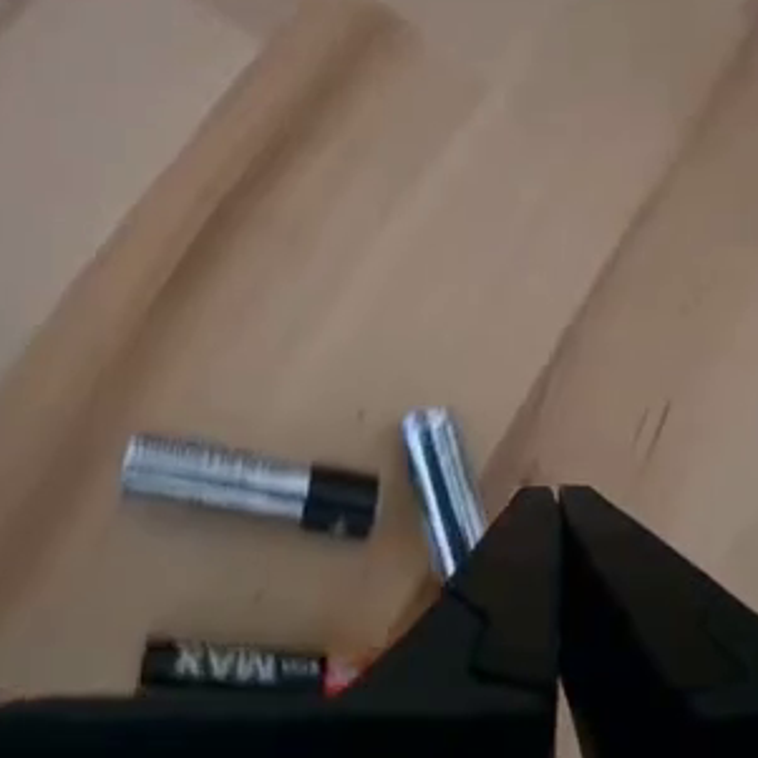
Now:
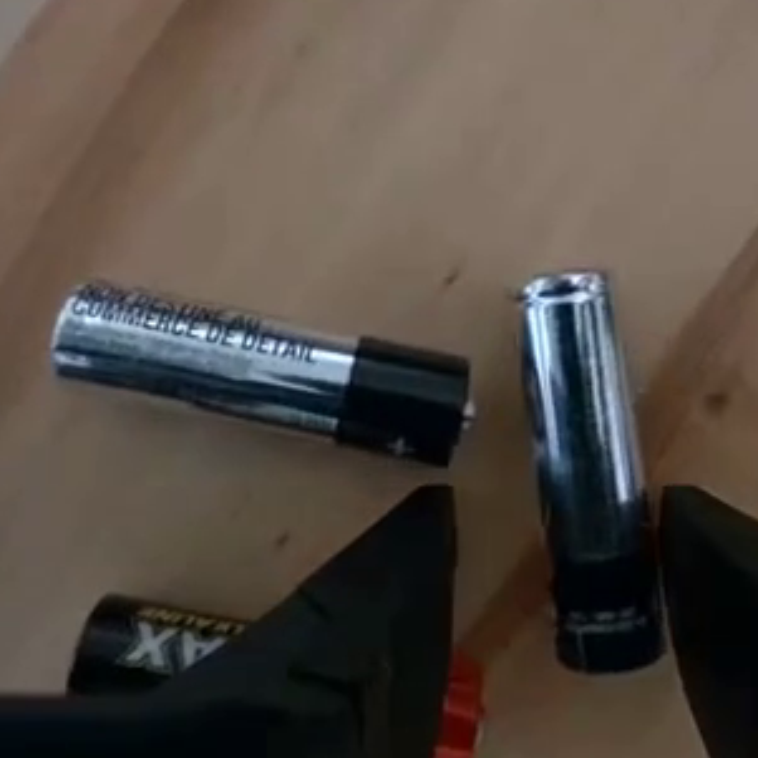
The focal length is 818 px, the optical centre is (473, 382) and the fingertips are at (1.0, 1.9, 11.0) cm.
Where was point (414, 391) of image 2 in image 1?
[346, 498]
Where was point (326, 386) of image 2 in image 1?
[295, 493]
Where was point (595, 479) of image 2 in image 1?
[457, 533]
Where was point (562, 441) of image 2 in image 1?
[438, 513]
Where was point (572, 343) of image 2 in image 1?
[434, 454]
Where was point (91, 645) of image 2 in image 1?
[154, 663]
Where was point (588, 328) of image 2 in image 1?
[442, 444]
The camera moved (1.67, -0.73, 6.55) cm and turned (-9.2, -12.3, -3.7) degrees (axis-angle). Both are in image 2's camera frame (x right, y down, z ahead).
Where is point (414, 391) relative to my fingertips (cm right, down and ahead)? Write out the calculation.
Match in image 1: (346, 498)
Lens distortion: small
Without the rotation = (346, 498) rotated by (9.2, 12.3, 3.7) degrees = (520, 362)
Disparity in x = 520 - 414 = 106 px
Pixels from centre = 520 - 473 = 47 px
Depth = (focal length * move right - pixels from centre * move ahead) / disparity = (818 * 1.67 - 47 * 6.55) / 106 = (1366.06 - 307.85) / 106 = 1058.21 / 106 = 10.0 cm
Right of the camera = (x - centre x) * depth / focal length = (414 - 473) * 10.0 / 818 = -0.7 cm
Down from the camera = (y - centre y) * depth / focal length = (391 - 382) * 10.0 / 818 = 0.1 cm
From the fingertips = (right, down, depth) - fingertips = (-0.7, 0.1, 10.0) - (1.0, 1.9, 11.0) = (-1.7, -1.8, -1.0) cm
Between the fingers? no
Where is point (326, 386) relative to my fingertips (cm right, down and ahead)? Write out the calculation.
Match in image 1: (295, 493)
Lens distortion: small
Without the rotation = (295, 493) rotated by (9.2, 12.3, 3.7) degrees = (472, 354)
Disparity in x = 472 - 326 = 146 px
Pixels from centre = 472 - 473 = -1 px
Depth = (focal length * move right - pixels from centre * move ahead) / disparity = (818 * 1.67 - (-1) * 6.55) / 146 = (1366.06 - (-6.55)) / 146 = 1372.61 / 146 = 9.4 cm
Right of the camera = (x - centre x) * depth / focal length = (326 - 473) * 9.4 / 818 = -1.7 cm
Down from the camera = (y - centre y) * depth / focal length = (386 - 382) * 9.4 / 818 = 0.0 cm
From the fingertips = (right, down, depth) - fingertips = (-1.7, 0.0, 9.4) - (1.0, 1.9, 11.0) = (-2.7, -1.9, -1.6) cm
Between the fingers? no
